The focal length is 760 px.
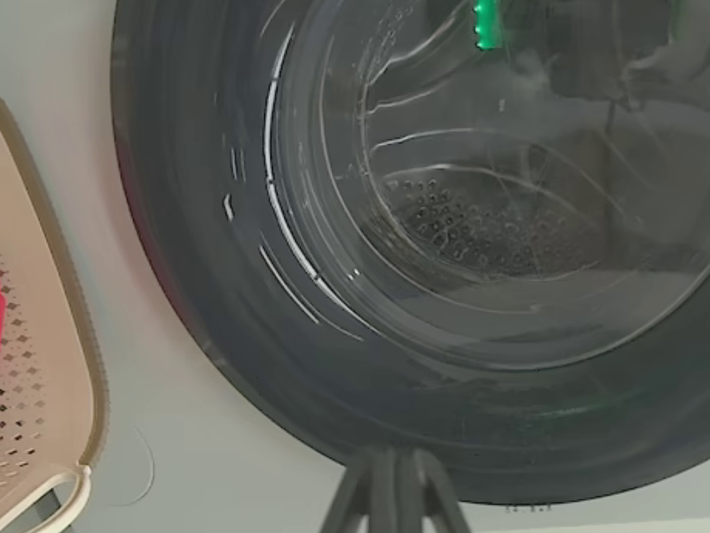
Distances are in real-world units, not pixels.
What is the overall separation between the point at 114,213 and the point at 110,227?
0.010m

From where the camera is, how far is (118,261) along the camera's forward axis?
1.757 feet

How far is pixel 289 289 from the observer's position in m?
0.491

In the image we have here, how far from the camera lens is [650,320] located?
0.483m

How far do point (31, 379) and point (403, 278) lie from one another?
264mm

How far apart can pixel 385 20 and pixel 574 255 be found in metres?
0.193

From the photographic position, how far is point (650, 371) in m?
0.479

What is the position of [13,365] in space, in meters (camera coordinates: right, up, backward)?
(-0.231, -0.068, -0.515)

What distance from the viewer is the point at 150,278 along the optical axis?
538 mm

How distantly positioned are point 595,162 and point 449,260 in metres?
0.113

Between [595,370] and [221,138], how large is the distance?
27.8 cm

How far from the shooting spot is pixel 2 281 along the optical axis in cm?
51.9

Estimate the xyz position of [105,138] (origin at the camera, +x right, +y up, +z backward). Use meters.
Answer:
(-0.160, 0.081, -0.511)

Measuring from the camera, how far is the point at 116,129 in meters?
0.482

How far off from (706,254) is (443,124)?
18.8 cm

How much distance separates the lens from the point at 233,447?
578 mm

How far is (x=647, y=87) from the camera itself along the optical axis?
47.4 centimetres

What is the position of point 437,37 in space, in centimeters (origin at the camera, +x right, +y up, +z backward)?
(5.3, 14.1, -49.6)
